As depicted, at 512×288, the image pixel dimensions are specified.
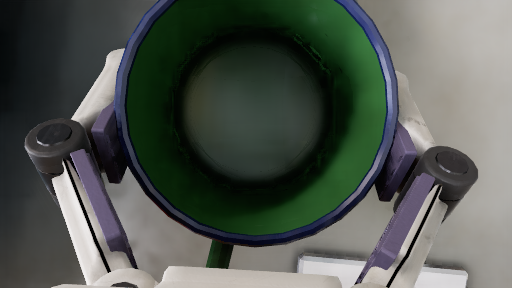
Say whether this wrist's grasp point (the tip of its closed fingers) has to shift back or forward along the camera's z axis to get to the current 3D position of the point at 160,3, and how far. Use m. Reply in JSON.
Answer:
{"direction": "back", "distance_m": 0.034}

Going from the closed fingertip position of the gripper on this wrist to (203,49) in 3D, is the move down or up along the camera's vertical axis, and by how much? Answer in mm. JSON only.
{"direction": "up", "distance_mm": 29}

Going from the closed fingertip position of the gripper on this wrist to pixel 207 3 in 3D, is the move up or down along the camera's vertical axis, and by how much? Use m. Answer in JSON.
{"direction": "up", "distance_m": 0.029}

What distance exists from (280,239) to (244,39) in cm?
11.2

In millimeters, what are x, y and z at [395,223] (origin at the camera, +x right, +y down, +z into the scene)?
(33, 19, 84)

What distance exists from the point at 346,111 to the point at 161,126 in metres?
0.080

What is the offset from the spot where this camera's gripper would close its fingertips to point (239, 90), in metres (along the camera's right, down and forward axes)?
(-0.009, -0.009, 0.049)

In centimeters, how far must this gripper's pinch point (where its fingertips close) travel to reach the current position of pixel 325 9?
3.8

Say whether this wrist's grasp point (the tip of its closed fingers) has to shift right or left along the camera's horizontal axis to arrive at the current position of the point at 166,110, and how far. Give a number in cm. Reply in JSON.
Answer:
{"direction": "left", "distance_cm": 4.1}

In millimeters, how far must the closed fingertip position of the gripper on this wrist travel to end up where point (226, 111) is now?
53

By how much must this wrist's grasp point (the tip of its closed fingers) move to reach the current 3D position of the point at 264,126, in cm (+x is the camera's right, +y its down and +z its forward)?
(0.4, 1.0, 5.1)

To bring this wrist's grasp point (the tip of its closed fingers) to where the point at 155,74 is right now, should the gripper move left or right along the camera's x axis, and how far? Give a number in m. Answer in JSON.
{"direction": "left", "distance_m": 0.038}

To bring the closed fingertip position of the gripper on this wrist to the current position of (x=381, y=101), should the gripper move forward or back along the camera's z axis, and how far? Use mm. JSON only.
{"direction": "back", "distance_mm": 22}

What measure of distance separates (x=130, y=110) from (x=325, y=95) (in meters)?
0.106

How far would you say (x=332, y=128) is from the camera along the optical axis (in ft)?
0.574

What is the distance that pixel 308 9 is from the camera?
0.126 m

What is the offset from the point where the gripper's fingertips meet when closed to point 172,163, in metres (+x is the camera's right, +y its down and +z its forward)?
(-0.034, 0.027, 0.008)

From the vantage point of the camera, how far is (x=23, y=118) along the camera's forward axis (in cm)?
23.9

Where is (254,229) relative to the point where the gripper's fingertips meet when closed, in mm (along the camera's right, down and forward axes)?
(-1, 48, -17)

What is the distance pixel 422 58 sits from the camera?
0.244 meters
